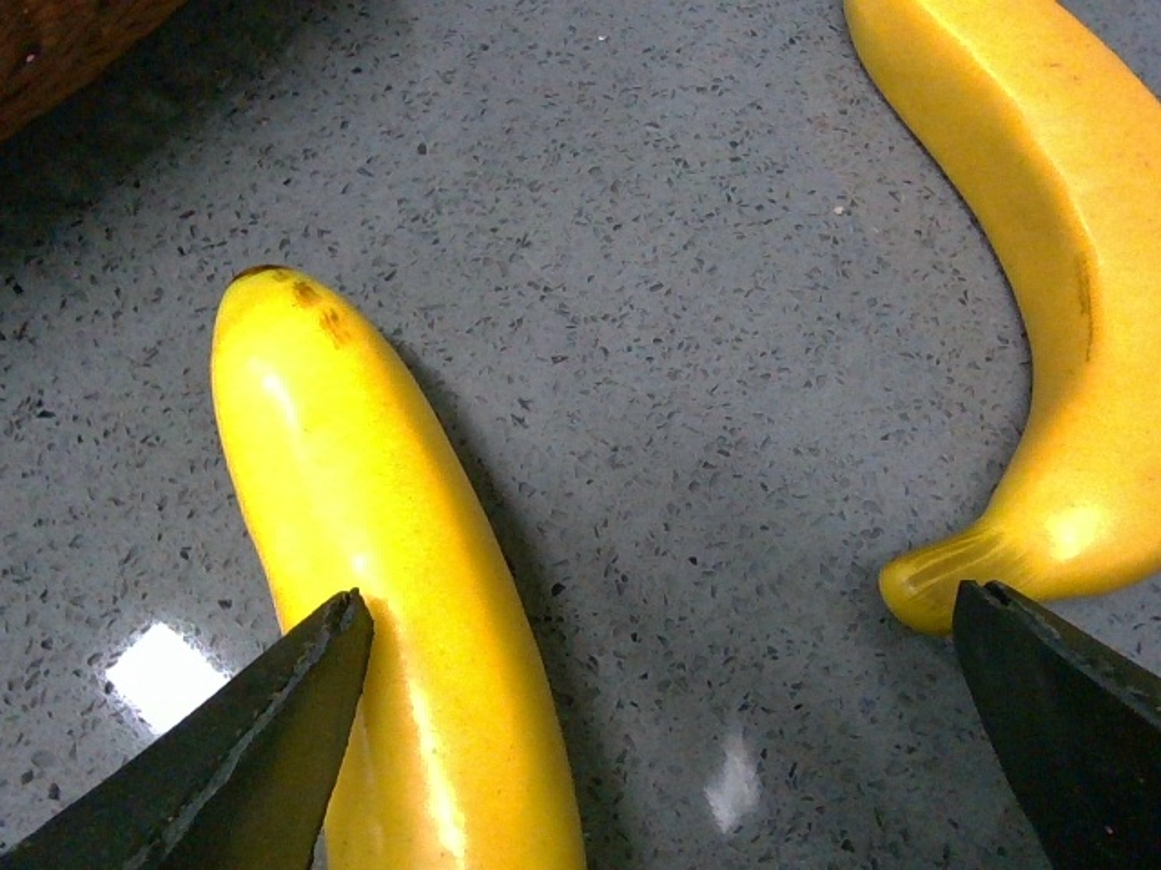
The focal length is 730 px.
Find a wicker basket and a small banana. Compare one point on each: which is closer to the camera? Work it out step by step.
Wicker basket: at (58, 44), depth ≈ 15.1 cm
Small banana: at (356, 497), depth ≈ 11.3 cm
Compare the depths: 11.3 < 15.1
Answer: small banana
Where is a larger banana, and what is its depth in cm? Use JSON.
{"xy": [1029, 113], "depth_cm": 16.1}
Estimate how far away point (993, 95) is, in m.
0.167
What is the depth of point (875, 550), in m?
0.150
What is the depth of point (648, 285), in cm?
17.1
